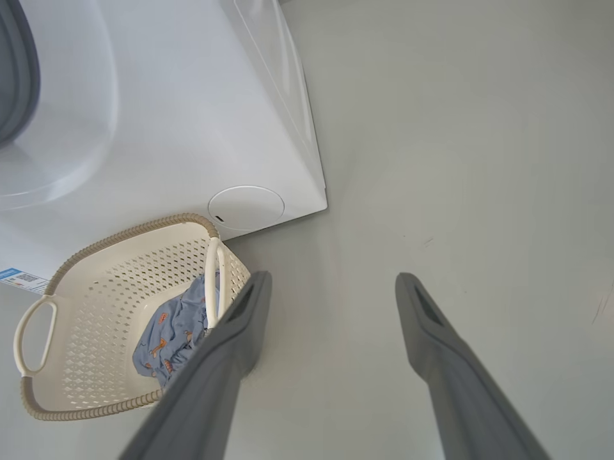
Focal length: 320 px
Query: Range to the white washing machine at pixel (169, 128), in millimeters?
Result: 313mm
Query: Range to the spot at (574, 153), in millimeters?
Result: 388mm
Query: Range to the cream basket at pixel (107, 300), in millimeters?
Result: 489mm
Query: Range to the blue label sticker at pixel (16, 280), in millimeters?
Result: 528mm
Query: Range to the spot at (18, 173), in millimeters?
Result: 360mm
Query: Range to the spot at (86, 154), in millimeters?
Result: 345mm
